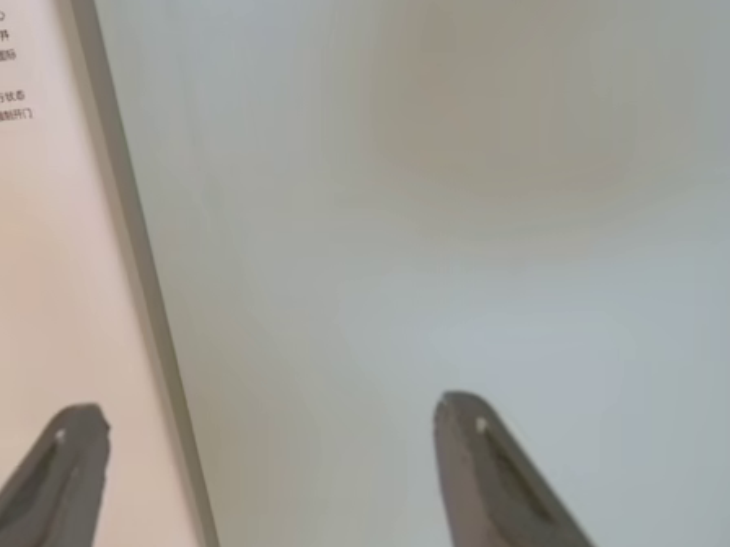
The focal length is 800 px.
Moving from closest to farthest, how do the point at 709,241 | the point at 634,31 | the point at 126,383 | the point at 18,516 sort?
the point at 18,516 → the point at 634,31 → the point at 709,241 → the point at 126,383

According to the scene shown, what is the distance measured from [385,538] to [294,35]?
0.24m

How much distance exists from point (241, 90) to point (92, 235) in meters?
0.08

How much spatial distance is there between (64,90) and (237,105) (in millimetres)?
61

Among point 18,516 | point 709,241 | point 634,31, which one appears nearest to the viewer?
point 18,516

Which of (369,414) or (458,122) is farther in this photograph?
(369,414)

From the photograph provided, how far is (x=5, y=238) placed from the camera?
0.30m

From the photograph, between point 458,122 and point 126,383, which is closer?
point 458,122

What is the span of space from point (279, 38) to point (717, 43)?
0.452 ft

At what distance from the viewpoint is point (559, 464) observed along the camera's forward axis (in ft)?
1.16

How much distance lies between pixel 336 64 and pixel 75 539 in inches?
8.33

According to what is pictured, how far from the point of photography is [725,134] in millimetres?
280

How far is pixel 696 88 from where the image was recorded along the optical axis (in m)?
0.27

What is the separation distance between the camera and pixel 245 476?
0.36 m

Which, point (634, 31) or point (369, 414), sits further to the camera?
point (369, 414)

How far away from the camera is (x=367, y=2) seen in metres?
0.26

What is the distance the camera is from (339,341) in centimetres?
32.6

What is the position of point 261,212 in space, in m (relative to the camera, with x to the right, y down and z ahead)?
(-0.039, -0.022, 0.298)

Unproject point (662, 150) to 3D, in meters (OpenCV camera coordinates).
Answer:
(0.098, -0.041, 0.283)

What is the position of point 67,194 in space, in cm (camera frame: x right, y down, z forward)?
(-11.3, -3.0, 29.4)

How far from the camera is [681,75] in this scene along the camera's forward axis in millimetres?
271

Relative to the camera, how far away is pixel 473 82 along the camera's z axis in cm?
27.3

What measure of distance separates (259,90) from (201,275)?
0.258 ft
